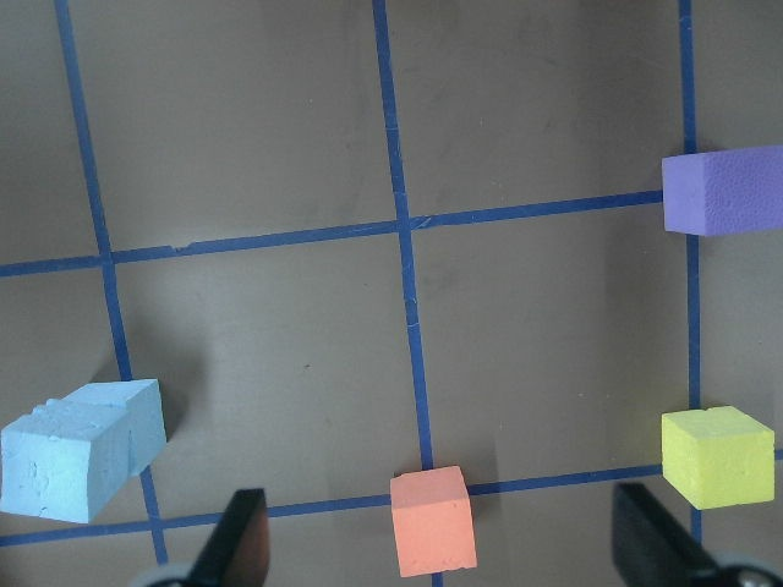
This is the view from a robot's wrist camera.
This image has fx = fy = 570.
[request] Looking down from my wrist, is the yellow foam cube off to my left?
[a] No
[b] Yes
[reply] [a] No
[request] Checking: how far is the yellow foam cube from my camera right now?
[a] 17.2 inches
[b] 9.4 inches
[reply] [a] 17.2 inches
